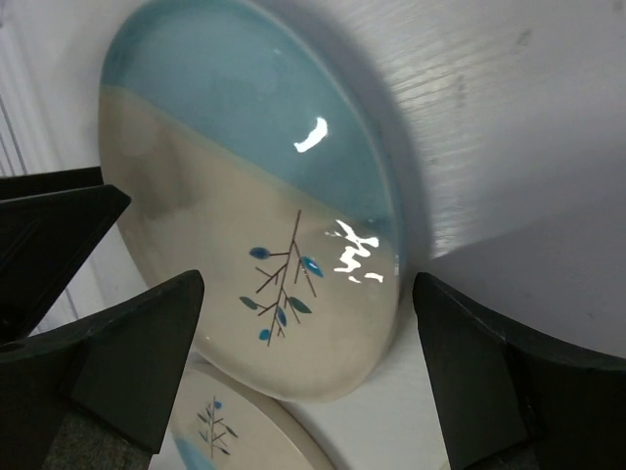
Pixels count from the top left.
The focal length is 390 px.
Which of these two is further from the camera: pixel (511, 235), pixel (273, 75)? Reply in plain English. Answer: Comparing how far pixel (511, 235) and pixel (273, 75) are from the camera, the farther is pixel (273, 75).
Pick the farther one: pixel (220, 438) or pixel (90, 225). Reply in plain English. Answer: Between pixel (220, 438) and pixel (90, 225), the greater distance from the camera belongs to pixel (220, 438).
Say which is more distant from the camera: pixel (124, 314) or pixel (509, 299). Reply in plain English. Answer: Between pixel (124, 314) and pixel (509, 299), the one lying at greater depth is pixel (509, 299).
